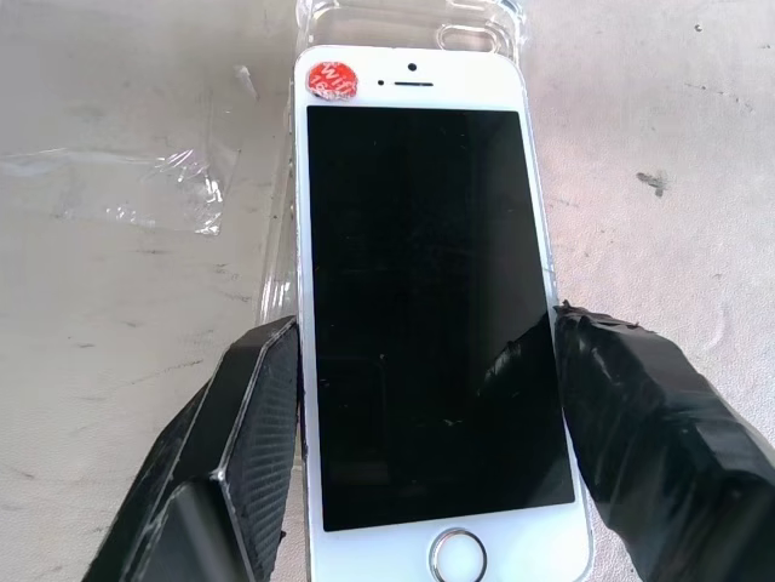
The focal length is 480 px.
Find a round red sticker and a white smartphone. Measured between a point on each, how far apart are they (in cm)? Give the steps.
Round red sticker: at (332, 81), depth ≈ 10.9 cm
White smartphone: at (442, 473), depth ≈ 9.1 cm
Offset across the image ≈ 8.6 cm
Depth offset = 10.9 − 9.1 = 1.8 cm
Total distance = √(offset across the image² + depth offset²) = √(8.6² + 1.8²) = 8.8 cm
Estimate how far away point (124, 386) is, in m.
0.106
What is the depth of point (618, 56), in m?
0.138
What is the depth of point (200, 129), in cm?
12.0
